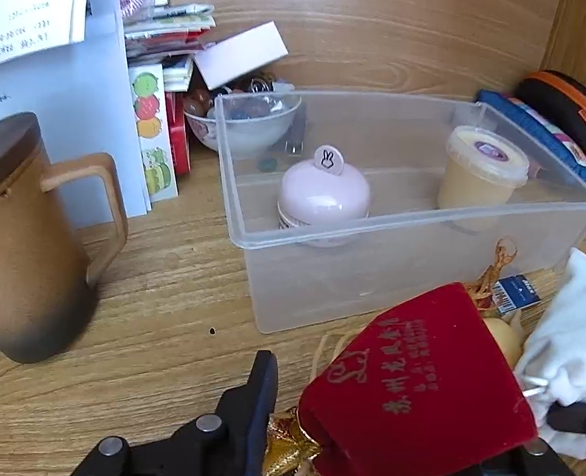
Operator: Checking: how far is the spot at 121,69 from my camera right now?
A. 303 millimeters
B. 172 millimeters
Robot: B. 172 millimeters
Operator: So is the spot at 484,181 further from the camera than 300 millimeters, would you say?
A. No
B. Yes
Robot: A. No
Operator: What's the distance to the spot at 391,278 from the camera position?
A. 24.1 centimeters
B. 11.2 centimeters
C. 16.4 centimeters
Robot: C. 16.4 centimeters
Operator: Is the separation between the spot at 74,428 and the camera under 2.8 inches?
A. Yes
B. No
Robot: B. No
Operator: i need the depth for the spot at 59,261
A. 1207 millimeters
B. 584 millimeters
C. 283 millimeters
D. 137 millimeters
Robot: D. 137 millimeters
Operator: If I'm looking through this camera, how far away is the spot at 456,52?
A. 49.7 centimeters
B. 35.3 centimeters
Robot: B. 35.3 centimeters
